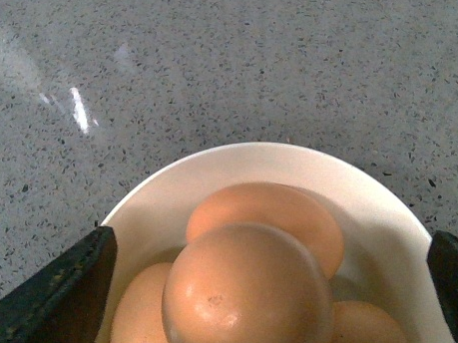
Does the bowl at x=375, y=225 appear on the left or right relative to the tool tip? right
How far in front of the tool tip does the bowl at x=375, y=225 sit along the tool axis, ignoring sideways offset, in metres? 0.028
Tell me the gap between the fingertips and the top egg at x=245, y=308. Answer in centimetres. 2.1
